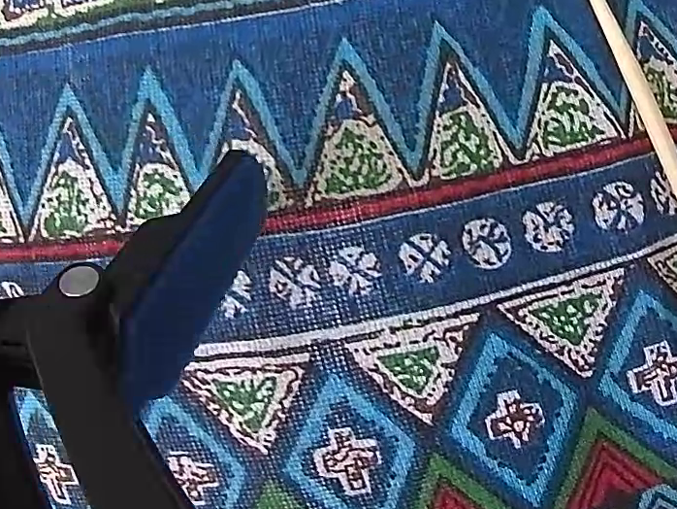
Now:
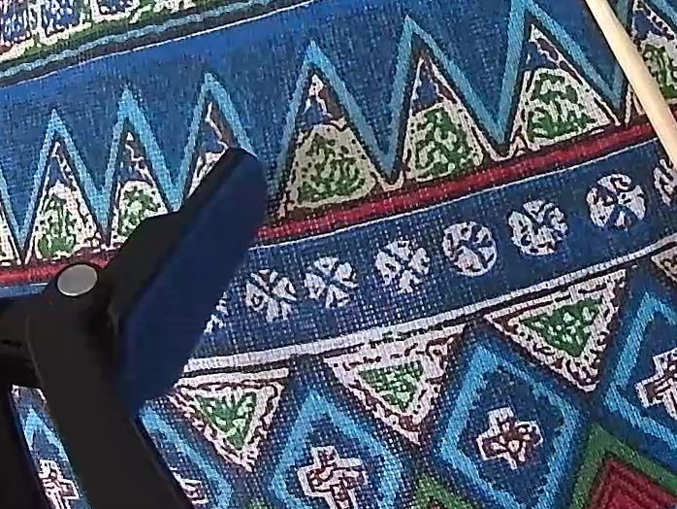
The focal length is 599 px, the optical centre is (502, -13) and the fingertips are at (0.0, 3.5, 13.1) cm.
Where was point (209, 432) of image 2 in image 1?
[225, 416]
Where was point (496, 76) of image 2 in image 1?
[516, 85]
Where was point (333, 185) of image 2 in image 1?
[360, 178]
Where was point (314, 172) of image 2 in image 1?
[343, 165]
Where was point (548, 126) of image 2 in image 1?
[561, 135]
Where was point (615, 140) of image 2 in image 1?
[620, 151]
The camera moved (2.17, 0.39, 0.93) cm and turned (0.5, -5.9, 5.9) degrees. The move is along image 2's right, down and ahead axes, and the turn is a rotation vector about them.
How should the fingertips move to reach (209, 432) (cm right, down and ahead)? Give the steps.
Match in image 1: (225, 416)
Lens distortion: too large to triangulate
Estimated depth ≈ 8.7 cm
Right of the camera ≈ -6.1 cm
Down from the camera ≈ 9.3 cm
Offset = (right, down, depth) - fingertips = (-6.1, 9.3, 8.7) - (0.0, 3.5, 13.1) = (-6.1, 5.8, -4.4) cm
Is that point where the fingertips would close? no
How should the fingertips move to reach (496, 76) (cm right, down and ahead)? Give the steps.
Match in image 1: (516, 85)
Lens distortion: small
With the camera's turn undone = (516, 85) rotated by (-0.5, 5.9, -5.9) degrees = (588, 86)
Shift in x = 588 - 496 = 92 px
Pixels from centre = 588 - 502 = 86 px
Depth = (focal length · move right - pixels from centre · move ahead) / shift = (599 · 2.17 - 86 · 0.93) / 92 = (1299.83 - 79.98) / 92 = 1219.85 / 92 = 13.3 cm
Right of the camera = (x - centre x) · depth / focal length = (496 - 502) · 13.3 / 599 = -0.1 cm
Down from the camera = (y - centre y) · depth / focal length = (76 - (-13)) · 13.3 / 599 = 2.0 cm
Offset = (right, down, depth) - fingertips = (-0.1, 2.0, 13.3) - (0.0, 3.5, 13.1) = (-0.1, -1.5, 0.2) cm
Is that point where the fingertips would close? maybe
